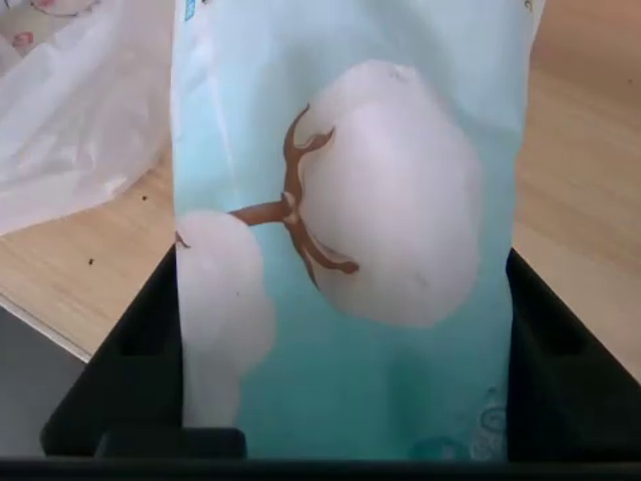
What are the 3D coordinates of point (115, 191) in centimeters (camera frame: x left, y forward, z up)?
(13.9, 29.0, 3.3)

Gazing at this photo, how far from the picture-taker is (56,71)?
232 mm

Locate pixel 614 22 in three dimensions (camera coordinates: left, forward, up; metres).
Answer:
(-0.272, 0.410, 0.202)

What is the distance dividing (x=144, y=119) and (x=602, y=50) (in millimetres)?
392

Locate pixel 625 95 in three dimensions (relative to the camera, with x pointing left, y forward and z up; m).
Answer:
(-0.255, 0.371, 0.121)

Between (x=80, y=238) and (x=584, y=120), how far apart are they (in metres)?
0.390

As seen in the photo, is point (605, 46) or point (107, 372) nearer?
point (107, 372)

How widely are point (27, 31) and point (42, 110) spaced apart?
0.189 metres

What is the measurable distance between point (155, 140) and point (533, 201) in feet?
0.885

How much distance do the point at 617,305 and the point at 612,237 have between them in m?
0.051

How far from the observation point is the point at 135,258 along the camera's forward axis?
0.281 meters

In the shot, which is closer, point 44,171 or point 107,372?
point 107,372

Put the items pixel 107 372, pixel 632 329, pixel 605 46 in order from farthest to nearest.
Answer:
pixel 605 46 → pixel 632 329 → pixel 107 372

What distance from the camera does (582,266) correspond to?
30.1cm

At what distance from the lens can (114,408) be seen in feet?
0.221

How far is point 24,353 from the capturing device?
109.8cm

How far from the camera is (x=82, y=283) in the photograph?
0.272m

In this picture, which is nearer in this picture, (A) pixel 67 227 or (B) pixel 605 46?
(A) pixel 67 227

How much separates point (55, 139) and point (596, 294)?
1.135ft

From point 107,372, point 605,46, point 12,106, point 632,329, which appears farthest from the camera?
point 605,46

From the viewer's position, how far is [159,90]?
0.281m

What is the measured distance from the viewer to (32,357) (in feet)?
3.590

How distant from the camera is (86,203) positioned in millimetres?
283
